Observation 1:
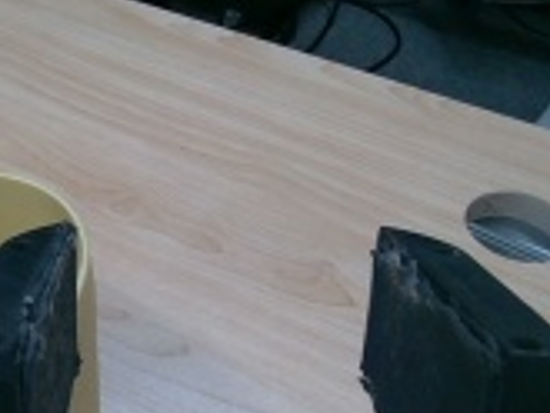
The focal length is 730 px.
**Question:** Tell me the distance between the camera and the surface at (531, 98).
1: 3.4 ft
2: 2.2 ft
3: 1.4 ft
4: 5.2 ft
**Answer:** 4

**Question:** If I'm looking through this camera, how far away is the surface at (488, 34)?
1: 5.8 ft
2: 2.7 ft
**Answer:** 1

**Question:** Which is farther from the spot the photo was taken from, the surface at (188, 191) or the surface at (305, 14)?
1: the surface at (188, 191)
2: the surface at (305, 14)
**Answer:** 2

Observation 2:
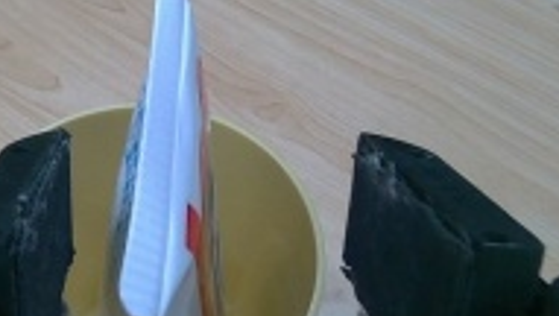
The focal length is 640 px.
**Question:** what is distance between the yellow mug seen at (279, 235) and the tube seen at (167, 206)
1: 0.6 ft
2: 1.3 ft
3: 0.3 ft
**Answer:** 3

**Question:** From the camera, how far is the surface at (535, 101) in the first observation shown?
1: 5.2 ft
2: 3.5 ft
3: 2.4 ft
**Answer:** 1

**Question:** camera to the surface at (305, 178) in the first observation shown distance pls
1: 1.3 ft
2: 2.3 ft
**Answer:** 1

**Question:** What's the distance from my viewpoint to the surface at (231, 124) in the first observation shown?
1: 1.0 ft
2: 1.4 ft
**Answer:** 2

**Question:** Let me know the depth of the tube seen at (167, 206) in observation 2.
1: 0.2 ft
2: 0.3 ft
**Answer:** 2

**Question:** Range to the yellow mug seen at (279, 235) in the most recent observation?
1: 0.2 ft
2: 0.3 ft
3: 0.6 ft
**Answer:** 3

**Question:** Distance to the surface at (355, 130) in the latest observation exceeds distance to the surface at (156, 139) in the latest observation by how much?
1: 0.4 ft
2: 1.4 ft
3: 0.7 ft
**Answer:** 3

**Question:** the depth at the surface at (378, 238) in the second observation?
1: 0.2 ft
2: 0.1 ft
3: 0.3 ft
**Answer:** 3

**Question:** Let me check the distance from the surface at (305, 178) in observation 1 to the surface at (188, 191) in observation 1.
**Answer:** 0.2 ft

